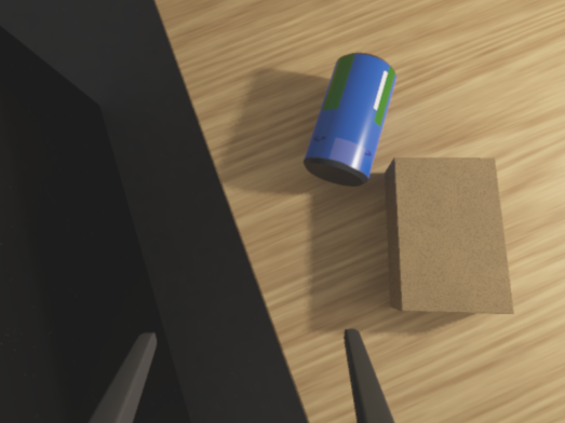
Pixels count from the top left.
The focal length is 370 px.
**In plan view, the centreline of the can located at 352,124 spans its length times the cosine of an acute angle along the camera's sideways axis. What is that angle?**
72 degrees

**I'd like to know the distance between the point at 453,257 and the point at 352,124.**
147 mm

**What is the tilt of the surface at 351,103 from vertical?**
85 degrees

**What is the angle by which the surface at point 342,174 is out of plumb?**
1 degree

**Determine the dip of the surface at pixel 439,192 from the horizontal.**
0 degrees

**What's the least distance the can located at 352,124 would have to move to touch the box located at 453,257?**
16 mm

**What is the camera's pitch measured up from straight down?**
11 degrees

